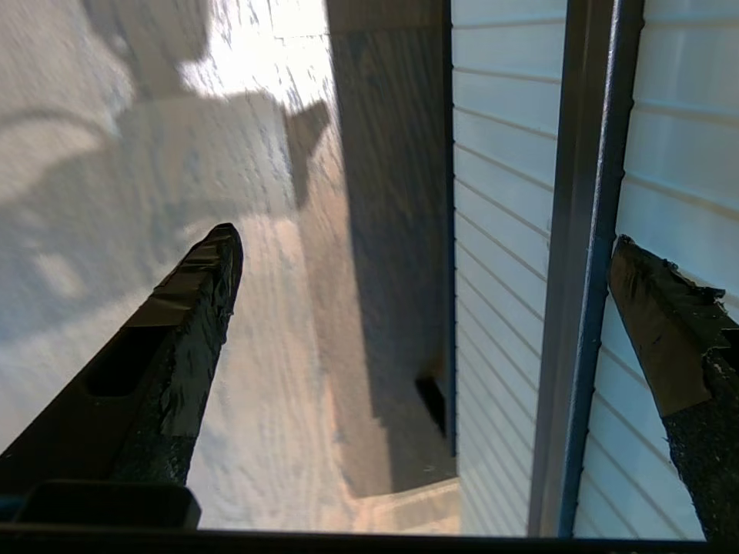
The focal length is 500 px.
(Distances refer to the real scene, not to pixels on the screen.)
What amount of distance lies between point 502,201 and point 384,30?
0.209 metres

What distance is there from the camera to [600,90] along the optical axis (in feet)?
0.466

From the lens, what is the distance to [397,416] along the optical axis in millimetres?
536

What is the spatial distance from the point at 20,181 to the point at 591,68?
0.385 metres

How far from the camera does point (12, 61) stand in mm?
331

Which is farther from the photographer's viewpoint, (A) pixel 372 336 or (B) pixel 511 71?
(A) pixel 372 336

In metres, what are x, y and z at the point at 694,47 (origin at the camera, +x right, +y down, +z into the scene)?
(0.080, -0.057, 0.118)

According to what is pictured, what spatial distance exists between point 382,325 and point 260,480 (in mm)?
215

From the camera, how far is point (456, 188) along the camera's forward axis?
0.305m

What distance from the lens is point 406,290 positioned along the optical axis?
1.559 feet

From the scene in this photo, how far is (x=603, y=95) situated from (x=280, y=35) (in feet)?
0.940

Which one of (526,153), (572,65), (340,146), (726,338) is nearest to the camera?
(726,338)

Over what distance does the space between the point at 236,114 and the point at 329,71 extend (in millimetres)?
78

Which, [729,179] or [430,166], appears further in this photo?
[430,166]

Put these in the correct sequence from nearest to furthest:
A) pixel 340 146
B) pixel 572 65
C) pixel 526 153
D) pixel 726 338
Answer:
pixel 726 338 → pixel 572 65 → pixel 526 153 → pixel 340 146

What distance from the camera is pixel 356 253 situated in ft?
1.467

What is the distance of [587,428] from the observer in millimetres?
196

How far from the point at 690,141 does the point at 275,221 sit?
335 millimetres

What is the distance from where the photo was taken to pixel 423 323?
495 millimetres

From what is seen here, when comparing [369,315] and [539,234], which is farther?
[369,315]

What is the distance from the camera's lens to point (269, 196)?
40.8 centimetres

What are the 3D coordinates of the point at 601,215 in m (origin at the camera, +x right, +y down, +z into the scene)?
(0.073, -0.020, 0.153)

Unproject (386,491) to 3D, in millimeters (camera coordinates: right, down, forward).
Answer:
(20, 252, 576)
